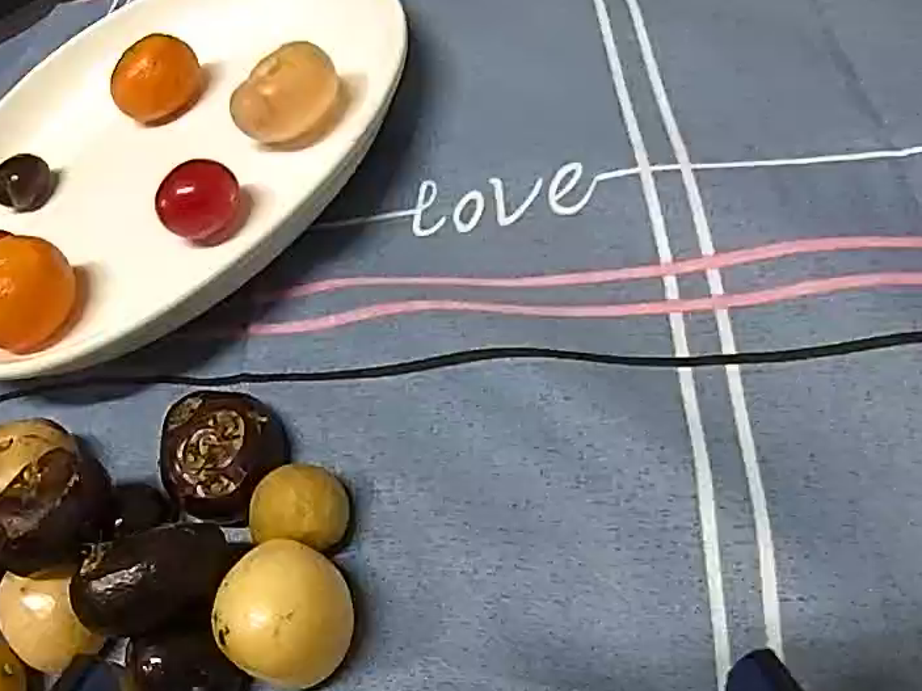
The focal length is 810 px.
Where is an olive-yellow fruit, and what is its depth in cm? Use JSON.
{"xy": [297, 500], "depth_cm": 21.8}
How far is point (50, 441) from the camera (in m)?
0.252
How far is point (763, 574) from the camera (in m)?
0.182
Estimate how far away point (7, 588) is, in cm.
22.6
